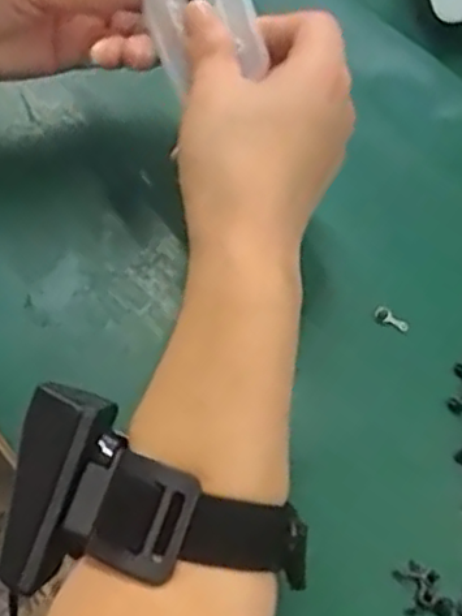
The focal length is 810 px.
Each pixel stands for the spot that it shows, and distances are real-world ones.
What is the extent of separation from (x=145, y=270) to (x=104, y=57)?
0.10 meters

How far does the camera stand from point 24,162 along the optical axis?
397 mm

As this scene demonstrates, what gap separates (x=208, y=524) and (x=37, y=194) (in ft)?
0.66

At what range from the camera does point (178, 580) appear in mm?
250

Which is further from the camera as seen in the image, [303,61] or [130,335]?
[130,335]

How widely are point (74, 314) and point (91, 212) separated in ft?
0.18

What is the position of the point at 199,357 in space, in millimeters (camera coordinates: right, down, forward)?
(-10, 16, 268)

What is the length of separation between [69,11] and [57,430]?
0.18 metres

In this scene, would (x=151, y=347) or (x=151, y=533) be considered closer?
(x=151, y=533)

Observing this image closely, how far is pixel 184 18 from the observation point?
0.33m

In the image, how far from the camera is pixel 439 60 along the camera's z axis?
440 mm

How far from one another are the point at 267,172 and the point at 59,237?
0.456ft

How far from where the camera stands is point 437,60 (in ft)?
1.45

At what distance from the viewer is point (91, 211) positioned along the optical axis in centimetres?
38.7

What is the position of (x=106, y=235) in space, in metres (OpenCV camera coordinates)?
(-0.059, -0.034, 0.381)

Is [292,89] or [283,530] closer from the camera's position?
[283,530]

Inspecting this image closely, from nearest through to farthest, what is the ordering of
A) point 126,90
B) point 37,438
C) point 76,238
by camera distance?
1. point 37,438
2. point 76,238
3. point 126,90

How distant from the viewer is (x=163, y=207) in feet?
1.28

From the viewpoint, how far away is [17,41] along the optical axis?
34.4 centimetres

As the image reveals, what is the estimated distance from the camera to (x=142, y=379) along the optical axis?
0.35m

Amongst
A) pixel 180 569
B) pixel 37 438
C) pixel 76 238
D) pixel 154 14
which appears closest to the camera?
pixel 180 569

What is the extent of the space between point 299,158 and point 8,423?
16.4cm

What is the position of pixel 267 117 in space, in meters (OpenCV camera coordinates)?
(0.013, -0.066, 0.281)
